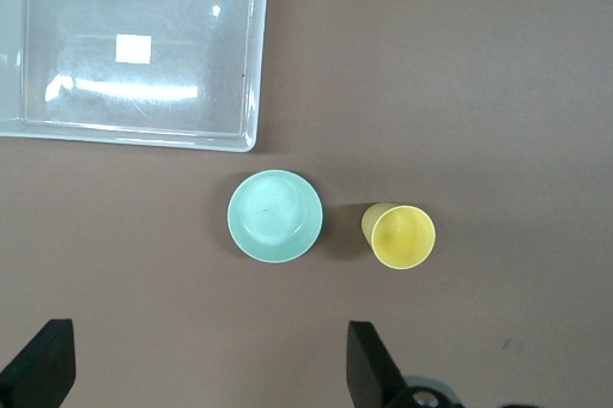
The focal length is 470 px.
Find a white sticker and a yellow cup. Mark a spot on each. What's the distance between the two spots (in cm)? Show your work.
White sticker: at (133, 48), depth ~ 60.3 cm
Yellow cup: at (399, 231), depth ~ 62.0 cm
Difference in the image plane ~ 42.6 cm
Depth difference = 62.0 - 60.3 = 1.7 cm
Straight-line distance = sqrt(difference in the image plane**2 + depth difference**2) = sqrt(42.6**2 + 1.7**2) = 42.6 cm
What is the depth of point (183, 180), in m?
0.62
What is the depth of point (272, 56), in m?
0.61
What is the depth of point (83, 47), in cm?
60.3
